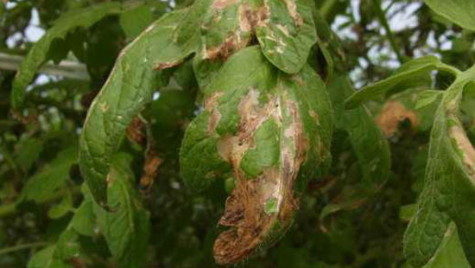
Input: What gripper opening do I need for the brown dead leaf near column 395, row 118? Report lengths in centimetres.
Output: Approximately 2.2 cm.
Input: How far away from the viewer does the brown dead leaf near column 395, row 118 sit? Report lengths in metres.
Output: Approximately 0.654 m.
